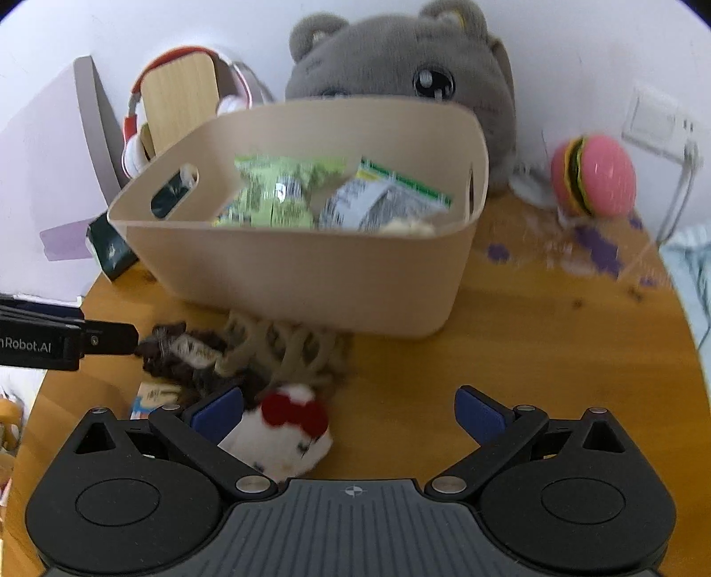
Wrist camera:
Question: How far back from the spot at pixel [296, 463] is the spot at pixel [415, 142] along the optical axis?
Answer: about 12.1 cm

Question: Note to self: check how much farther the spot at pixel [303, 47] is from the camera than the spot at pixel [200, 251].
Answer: about 7.9 cm

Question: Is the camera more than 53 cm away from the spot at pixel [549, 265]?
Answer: no

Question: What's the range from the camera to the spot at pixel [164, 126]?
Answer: about 36.5 cm

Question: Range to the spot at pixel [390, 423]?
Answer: about 21.5 cm

